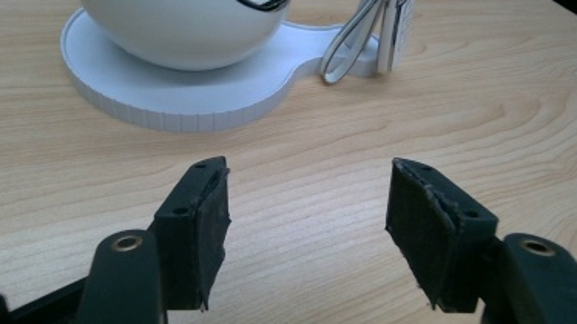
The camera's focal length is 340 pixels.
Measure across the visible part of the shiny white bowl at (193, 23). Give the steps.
Real size ≈ 10.3 cm
Opposite edges: (99, 24), (278, 24)
Apparent size = 278 - 99 = 179 px
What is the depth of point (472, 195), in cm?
22.6
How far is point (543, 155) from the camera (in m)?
0.267
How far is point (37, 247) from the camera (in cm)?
15.4
